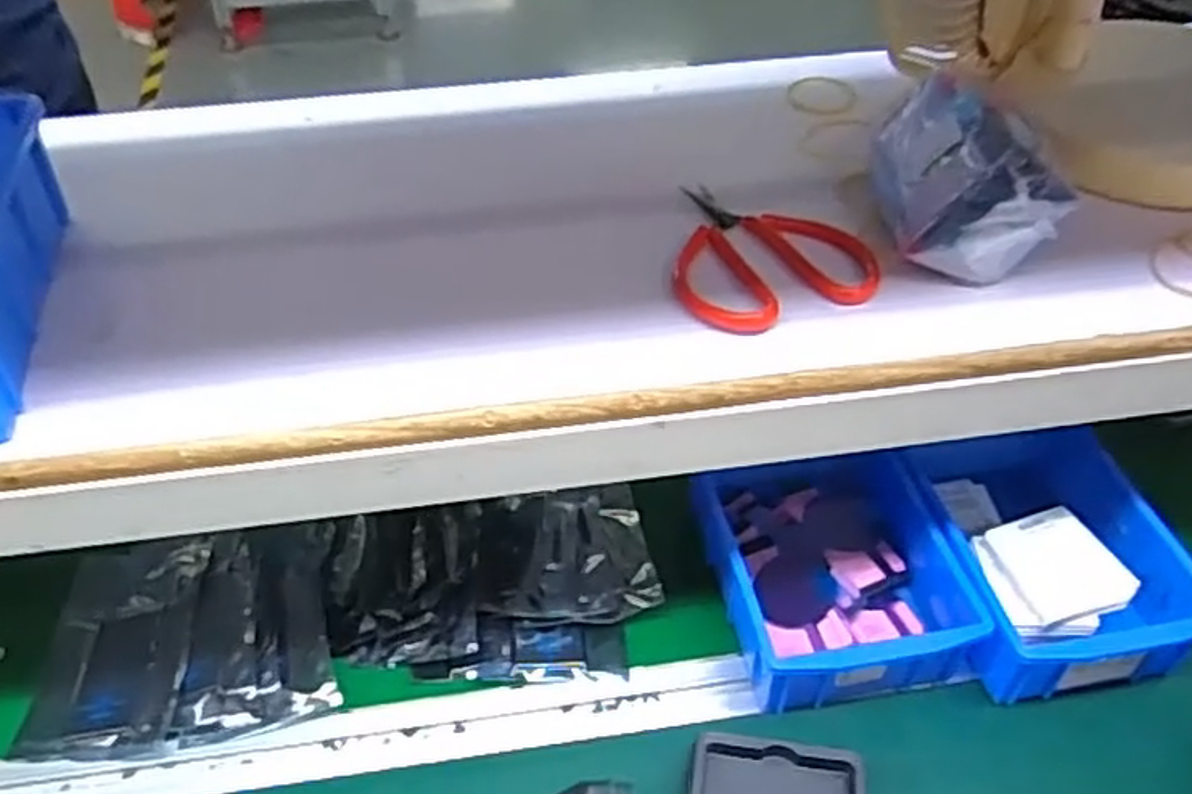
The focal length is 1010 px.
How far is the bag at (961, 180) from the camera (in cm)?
50.4
